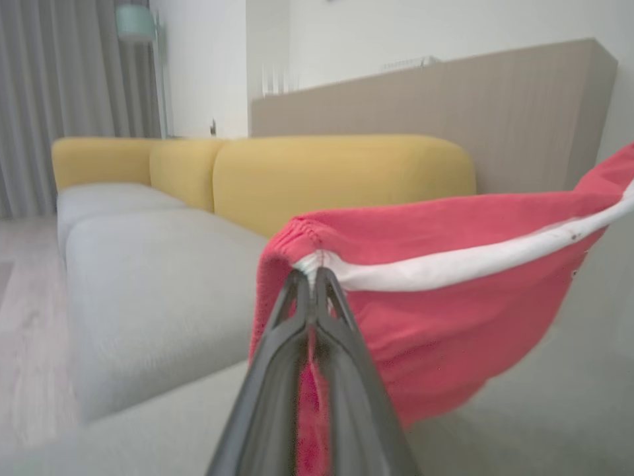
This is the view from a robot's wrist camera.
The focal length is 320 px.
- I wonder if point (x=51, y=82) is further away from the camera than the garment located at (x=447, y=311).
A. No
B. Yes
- B
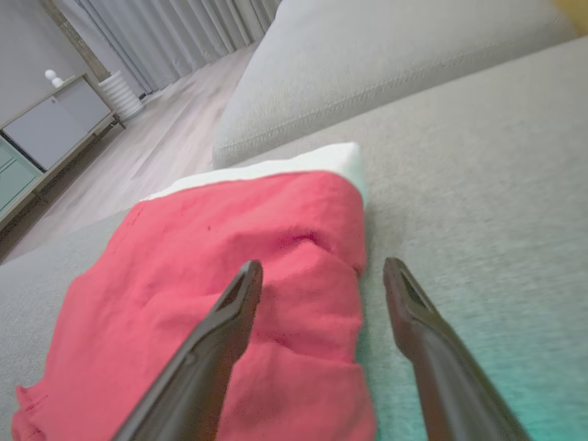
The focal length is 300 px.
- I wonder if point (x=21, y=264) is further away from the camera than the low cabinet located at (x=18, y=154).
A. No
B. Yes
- A
